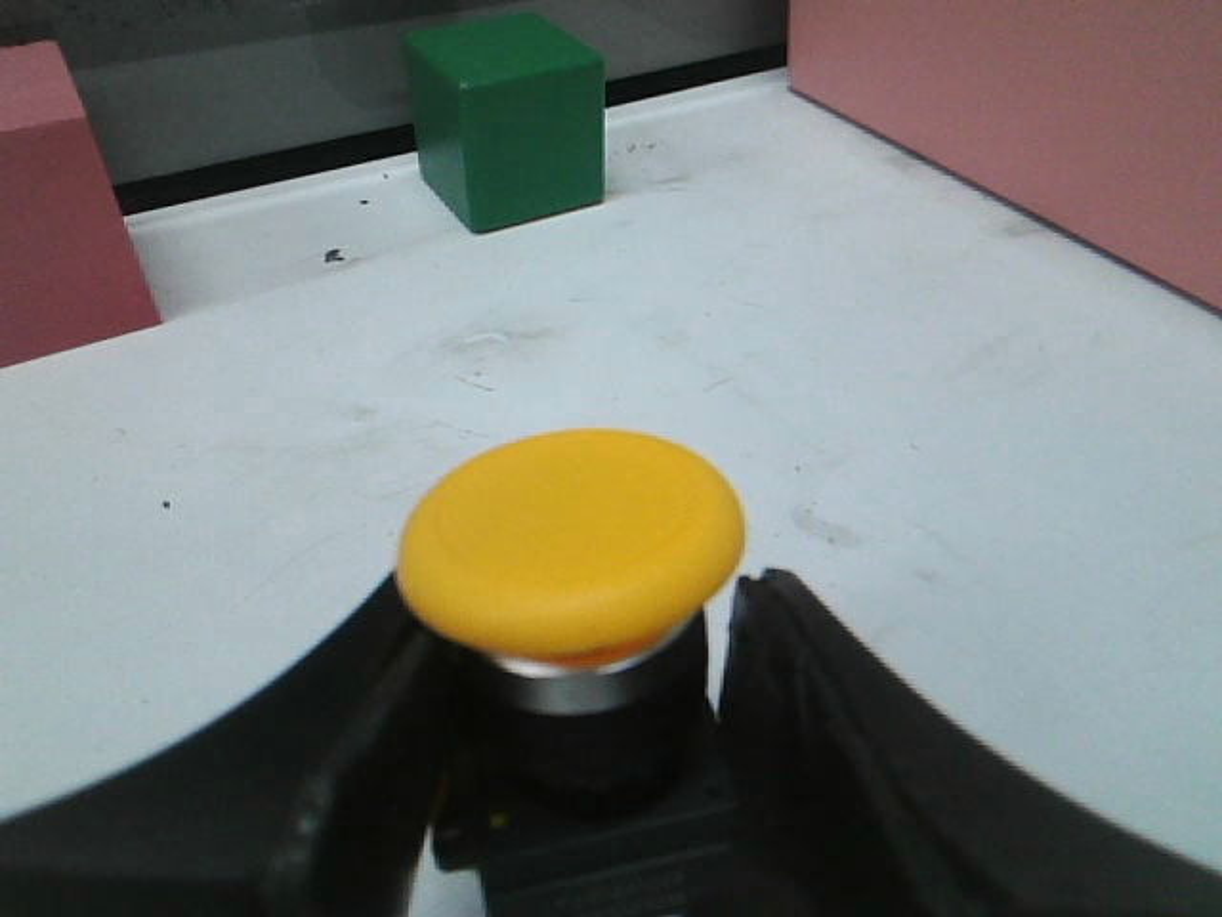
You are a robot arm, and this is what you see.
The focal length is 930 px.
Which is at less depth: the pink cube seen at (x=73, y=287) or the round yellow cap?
It's the round yellow cap.
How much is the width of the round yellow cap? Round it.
About 4 cm, judging by the image.
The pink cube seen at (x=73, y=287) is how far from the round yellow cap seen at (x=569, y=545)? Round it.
~21 cm
